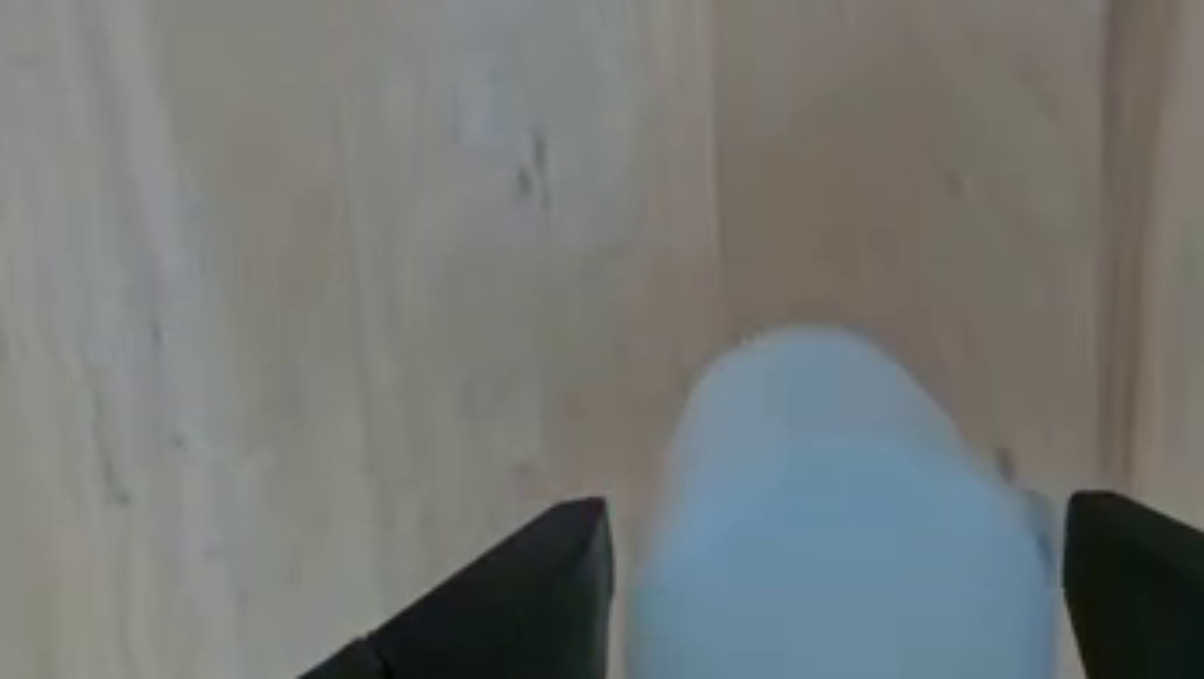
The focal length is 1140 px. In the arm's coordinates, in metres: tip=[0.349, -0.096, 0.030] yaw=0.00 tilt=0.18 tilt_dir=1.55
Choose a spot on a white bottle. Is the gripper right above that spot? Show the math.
White bottle: pixel (831, 635)
Spot straight below the gripper: (842, 532)
Offset right in the picture ≈ -0.003 m
Offset up in the picture ≈ 0.001 m
Picture right, in the arm's axes = (cos(yaw), sin(yaw)) = (cos(0.00), sin(0.00)) = (1.000, 0.000)
Picture up, in the arm's axes = (-sin(yaw), cos(yaw)) = (0.000, 1.000)
Move = offset right × picture right + offset up × picture up = -0.003 × (1.000, 0.000) + 0.001 × (0.000, 1.000) = (-0.003, 0.001) m
Goal = tip + move = (0.349, -0.096) + (-0.003, 0.001) = (0.346, -0.095) m
Distance to move = √((-0.003)² + 0.001²) = 0.003 m
Lined up (within 0.02 m)? 0.003 < 0.02, so yes
